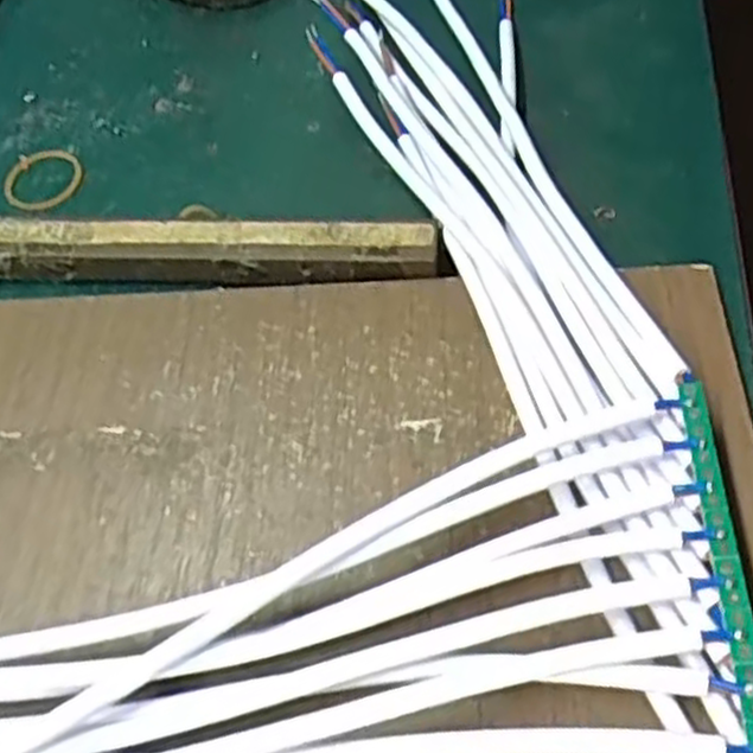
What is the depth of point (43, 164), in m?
0.360
